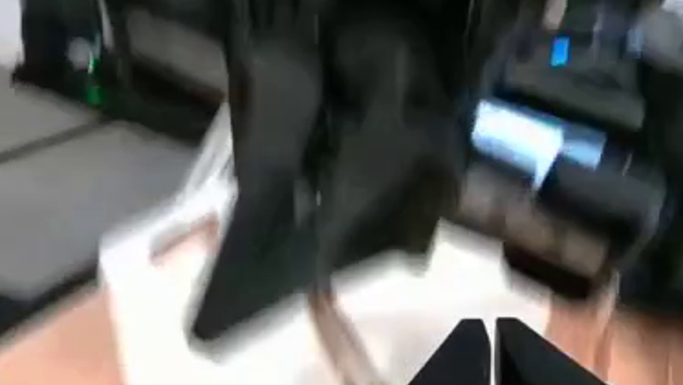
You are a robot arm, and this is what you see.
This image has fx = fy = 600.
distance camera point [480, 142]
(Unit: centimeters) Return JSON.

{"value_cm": 17.7}

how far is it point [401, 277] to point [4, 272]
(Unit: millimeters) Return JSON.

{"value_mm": 1685}

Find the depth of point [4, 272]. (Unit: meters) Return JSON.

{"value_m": 1.760}

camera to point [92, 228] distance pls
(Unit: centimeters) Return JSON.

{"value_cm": 199.9}

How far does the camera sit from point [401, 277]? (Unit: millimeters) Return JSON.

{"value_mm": 375}

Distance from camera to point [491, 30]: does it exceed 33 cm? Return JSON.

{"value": false}

